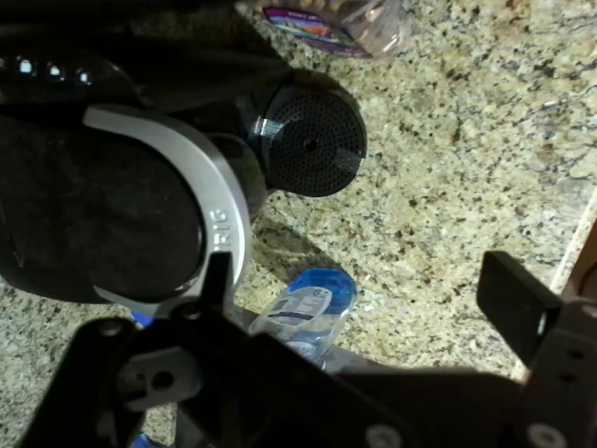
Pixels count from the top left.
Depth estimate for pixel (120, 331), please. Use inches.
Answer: 4.1
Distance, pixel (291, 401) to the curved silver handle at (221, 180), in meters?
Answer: 0.177
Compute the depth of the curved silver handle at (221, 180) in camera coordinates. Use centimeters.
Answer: 24.4
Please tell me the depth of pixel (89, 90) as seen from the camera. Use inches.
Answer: 11.0
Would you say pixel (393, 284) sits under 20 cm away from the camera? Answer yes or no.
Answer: No
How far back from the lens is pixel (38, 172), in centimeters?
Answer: 27.8
